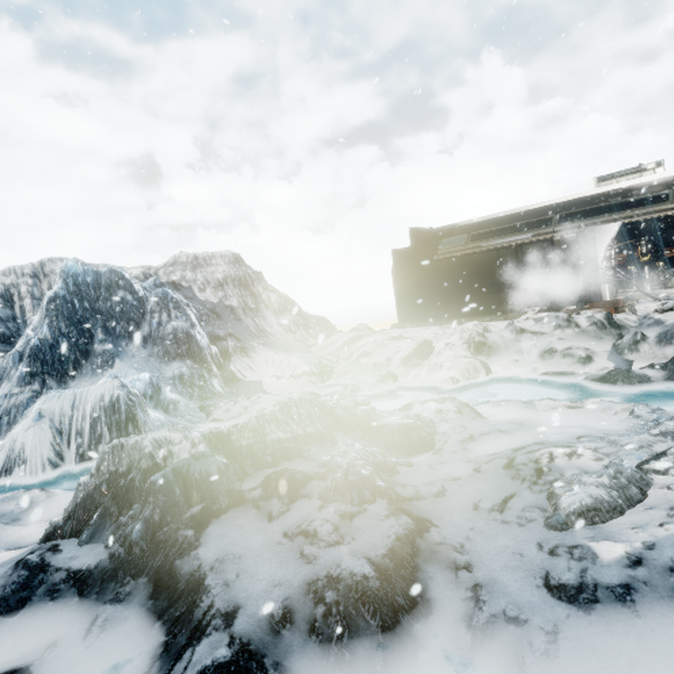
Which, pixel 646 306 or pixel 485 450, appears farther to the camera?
pixel 646 306

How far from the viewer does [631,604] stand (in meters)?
3.20

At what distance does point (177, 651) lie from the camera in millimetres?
3270

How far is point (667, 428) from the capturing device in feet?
17.3

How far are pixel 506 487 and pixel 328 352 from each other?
12556 millimetres

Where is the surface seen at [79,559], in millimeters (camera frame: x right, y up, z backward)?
(-2643, -2269, -4621)

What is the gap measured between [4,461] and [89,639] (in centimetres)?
659

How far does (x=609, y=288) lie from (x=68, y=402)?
1650 centimetres

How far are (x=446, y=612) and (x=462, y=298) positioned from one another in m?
16.2

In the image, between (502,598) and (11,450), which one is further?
(11,450)

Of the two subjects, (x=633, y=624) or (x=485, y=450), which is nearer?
(x=633, y=624)

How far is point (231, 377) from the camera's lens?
1441 centimetres

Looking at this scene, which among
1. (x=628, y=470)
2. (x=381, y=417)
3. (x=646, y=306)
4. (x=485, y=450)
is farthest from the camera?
(x=646, y=306)

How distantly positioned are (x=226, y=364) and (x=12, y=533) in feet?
30.7

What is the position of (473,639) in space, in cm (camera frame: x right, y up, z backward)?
(96, -212, -319)

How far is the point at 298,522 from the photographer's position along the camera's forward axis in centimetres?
438

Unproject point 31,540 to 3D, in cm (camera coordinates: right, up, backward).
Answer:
(-378, -251, -557)

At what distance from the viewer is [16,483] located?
8.33 metres

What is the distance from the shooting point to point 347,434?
661 centimetres

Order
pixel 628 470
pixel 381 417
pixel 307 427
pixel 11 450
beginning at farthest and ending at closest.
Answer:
pixel 11 450
pixel 381 417
pixel 307 427
pixel 628 470

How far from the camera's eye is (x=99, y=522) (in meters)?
5.07

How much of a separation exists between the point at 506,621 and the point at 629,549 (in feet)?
4.05

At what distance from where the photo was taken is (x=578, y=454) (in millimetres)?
5219
